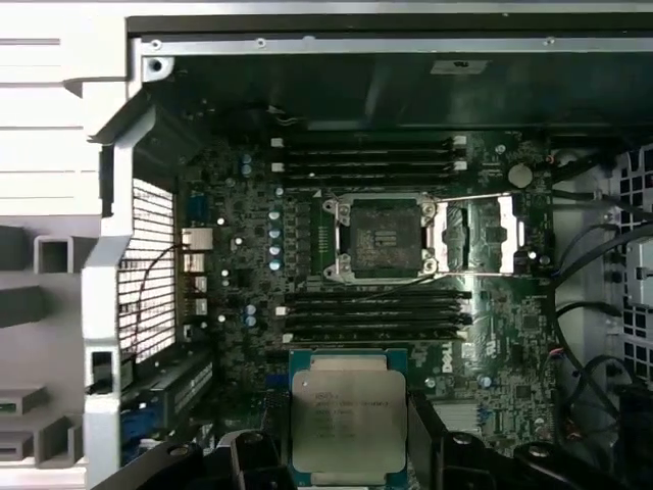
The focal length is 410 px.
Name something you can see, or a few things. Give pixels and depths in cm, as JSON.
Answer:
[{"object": "cpu", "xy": [347, 423], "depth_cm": 15.0}]

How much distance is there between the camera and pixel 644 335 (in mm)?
326

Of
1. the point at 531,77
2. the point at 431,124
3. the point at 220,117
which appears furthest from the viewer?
the point at 431,124

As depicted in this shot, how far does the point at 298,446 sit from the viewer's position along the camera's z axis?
15.0 centimetres

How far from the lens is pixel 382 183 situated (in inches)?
13.34

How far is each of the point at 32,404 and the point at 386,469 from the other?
329mm

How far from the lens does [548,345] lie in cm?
34.0

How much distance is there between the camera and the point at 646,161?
321mm

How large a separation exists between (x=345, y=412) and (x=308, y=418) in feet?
0.05

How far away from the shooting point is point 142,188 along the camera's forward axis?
0.821ft

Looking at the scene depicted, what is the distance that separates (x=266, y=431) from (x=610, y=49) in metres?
0.23

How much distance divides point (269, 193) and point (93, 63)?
0.552ft

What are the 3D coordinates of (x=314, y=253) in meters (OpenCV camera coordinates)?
(-0.008, 0.004, 0.338)

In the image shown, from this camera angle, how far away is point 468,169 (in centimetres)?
34.1

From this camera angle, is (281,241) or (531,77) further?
(281,241)

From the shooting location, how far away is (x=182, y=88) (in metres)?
0.23

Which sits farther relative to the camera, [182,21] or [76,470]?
[76,470]

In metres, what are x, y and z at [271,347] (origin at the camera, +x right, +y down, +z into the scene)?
(-0.044, 0.082, 0.337)
